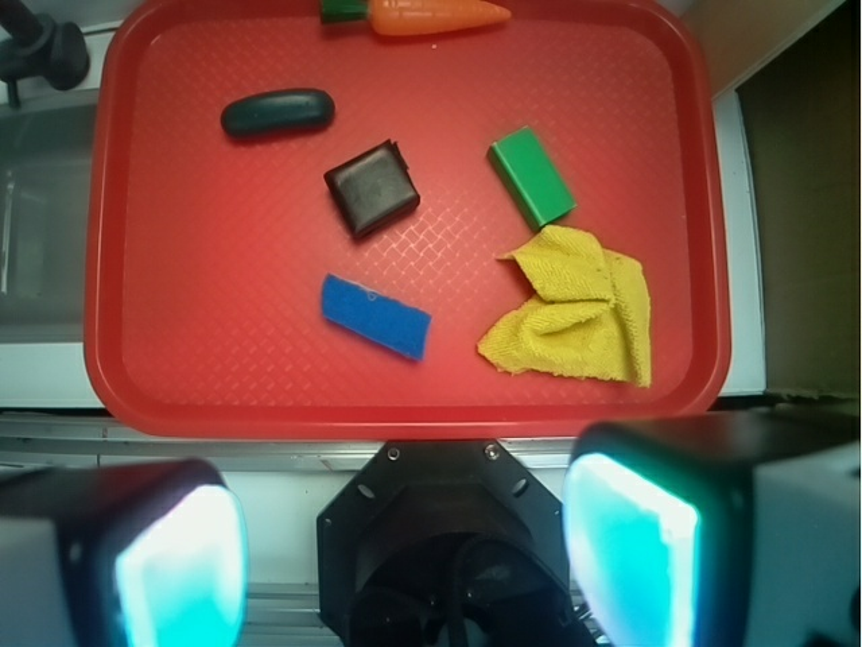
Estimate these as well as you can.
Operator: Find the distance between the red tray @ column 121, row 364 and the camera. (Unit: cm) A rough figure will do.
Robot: Around 26 cm.
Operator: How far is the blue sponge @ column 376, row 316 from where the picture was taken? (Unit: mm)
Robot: It's about 255 mm away.
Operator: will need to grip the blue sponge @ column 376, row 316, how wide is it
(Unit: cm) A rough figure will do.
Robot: It measures about 3 cm.
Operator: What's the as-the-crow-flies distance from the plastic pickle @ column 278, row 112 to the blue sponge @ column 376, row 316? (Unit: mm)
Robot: Just about 138 mm.
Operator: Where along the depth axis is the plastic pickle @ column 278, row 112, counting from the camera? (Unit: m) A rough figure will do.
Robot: Maybe 0.26 m.
